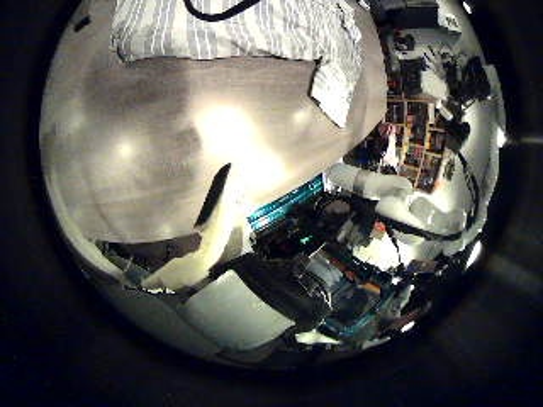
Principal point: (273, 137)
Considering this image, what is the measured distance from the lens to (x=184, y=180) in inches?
6.52

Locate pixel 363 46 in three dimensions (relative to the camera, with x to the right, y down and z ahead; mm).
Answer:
(395, -397, 405)

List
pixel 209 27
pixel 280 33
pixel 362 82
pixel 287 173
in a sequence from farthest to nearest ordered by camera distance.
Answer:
pixel 362 82 → pixel 287 173 → pixel 280 33 → pixel 209 27

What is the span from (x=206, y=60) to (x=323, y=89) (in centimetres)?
24.1

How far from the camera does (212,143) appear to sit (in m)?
0.184

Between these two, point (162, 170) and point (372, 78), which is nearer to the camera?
point (162, 170)

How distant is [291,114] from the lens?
251 millimetres

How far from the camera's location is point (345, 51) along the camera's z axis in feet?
1.028

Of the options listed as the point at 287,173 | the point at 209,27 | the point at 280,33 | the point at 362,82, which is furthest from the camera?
the point at 362,82

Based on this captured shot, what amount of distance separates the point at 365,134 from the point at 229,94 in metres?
0.530

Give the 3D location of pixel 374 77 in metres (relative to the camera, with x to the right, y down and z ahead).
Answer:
(0.481, -0.288, 0.475)

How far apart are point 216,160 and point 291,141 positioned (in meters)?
0.146

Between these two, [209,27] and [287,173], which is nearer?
[209,27]

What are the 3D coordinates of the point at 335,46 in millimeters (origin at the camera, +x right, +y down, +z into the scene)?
(162, -240, 273)

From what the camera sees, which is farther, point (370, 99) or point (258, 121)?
point (370, 99)

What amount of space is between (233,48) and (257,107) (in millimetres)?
101

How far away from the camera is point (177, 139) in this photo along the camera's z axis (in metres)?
0.156

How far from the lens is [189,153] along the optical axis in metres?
0.167

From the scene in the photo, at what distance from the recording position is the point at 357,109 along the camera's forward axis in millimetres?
395

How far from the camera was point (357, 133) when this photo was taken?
0.414m

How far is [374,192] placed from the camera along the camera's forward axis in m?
0.319

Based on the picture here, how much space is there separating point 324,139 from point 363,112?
0.871 feet

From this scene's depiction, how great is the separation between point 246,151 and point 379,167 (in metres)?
2.647
